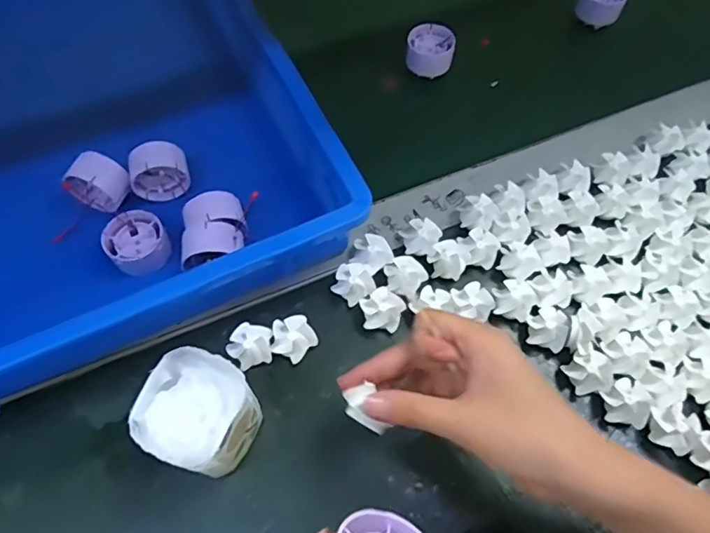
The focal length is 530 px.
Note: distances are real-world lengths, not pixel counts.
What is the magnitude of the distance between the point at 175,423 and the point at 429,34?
43.4 cm

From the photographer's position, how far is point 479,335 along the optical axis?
0.997ft

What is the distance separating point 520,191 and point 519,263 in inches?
2.81

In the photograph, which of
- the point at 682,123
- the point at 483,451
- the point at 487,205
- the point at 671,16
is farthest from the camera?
the point at 671,16

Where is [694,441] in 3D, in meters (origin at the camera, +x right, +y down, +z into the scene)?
(0.231, 0.119, 0.361)

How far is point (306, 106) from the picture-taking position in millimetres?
431

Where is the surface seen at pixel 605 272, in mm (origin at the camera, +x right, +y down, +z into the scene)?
(198, 5, 418)

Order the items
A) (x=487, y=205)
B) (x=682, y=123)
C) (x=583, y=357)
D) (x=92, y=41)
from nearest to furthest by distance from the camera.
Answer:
(x=583, y=357) → (x=487, y=205) → (x=682, y=123) → (x=92, y=41)

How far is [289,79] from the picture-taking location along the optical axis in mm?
445

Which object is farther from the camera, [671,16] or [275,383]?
[671,16]

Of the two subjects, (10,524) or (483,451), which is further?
(10,524)

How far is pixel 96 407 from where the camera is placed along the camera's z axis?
394 mm

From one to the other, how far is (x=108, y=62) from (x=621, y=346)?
68.3cm

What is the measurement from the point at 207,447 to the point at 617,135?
44.8cm

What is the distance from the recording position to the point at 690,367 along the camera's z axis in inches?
15.24

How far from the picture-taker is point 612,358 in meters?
0.393

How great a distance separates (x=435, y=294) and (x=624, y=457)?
0.569 feet

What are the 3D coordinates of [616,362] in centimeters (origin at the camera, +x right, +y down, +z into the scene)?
(19.2, 7.0, 39.0)

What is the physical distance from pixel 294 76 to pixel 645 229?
0.317 metres

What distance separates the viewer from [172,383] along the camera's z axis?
34.2 centimetres

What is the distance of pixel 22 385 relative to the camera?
0.373 meters

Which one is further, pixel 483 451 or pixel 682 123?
pixel 682 123

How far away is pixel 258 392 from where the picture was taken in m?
0.390
